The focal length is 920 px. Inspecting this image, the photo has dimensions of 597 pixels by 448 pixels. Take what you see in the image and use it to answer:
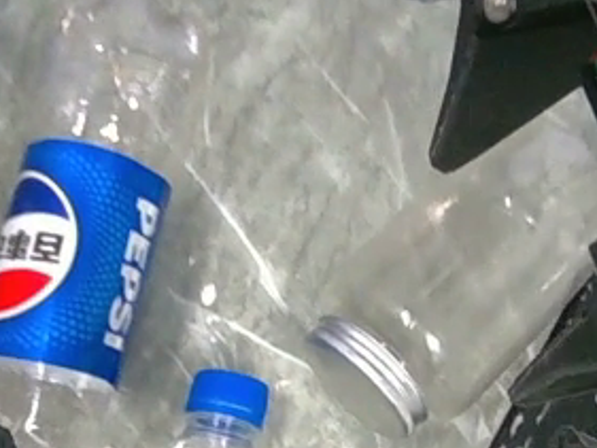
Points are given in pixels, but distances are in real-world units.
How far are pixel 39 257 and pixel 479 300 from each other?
0.190 meters

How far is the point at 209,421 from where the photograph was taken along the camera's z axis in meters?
0.332

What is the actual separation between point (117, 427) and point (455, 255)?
16.2cm

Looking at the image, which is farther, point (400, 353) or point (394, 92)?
point (394, 92)

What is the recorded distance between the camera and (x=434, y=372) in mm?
383

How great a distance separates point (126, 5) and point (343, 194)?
120 millimetres

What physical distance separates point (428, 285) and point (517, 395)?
0.121 meters

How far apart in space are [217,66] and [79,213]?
120 mm

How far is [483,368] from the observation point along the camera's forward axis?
389 mm

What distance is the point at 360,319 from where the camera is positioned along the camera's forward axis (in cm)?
38.3

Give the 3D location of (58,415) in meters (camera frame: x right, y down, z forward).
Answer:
(-0.087, 0.070, 0.329)

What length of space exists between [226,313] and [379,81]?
12.7cm

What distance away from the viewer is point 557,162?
1.400 ft

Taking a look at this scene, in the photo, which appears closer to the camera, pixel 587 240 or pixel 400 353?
pixel 400 353

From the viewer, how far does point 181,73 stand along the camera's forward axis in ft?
1.305

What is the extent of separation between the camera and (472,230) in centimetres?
40.7

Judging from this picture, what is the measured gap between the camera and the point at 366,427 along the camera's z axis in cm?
36.9

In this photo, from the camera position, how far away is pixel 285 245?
0.386 m

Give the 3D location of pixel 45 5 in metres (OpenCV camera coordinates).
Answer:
(-0.105, -0.089, 0.395)

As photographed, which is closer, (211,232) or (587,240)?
(211,232)

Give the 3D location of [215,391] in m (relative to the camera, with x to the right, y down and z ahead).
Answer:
(-0.030, 0.062, 0.333)
